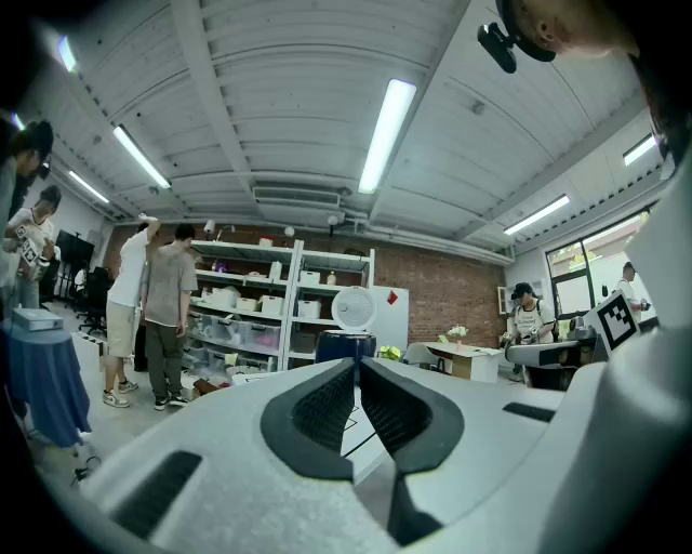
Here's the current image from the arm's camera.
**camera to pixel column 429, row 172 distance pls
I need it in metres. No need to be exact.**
1.73 metres

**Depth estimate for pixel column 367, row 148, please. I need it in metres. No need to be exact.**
1.54 metres

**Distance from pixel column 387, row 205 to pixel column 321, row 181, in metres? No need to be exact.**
1.10 metres

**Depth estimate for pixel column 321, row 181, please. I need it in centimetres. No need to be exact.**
208 centimetres

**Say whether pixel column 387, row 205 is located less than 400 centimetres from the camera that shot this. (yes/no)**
yes

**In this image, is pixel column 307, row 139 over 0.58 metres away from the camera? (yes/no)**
yes

